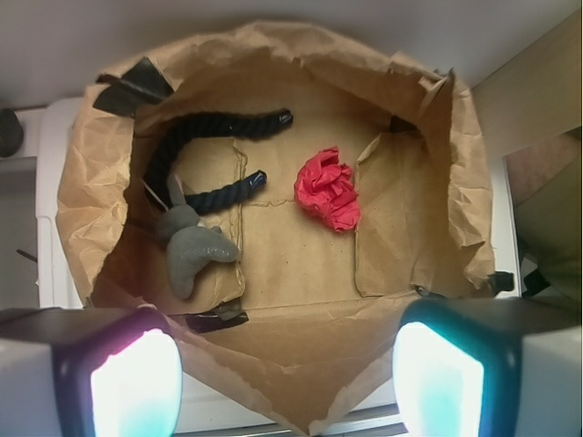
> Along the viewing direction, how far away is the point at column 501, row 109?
25.0 centimeters.
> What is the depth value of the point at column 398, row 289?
26.8 centimeters.
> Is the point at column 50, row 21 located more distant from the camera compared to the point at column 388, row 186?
No.
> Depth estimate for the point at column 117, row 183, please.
15.4 centimeters.
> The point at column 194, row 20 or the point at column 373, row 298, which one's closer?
The point at column 194, row 20.
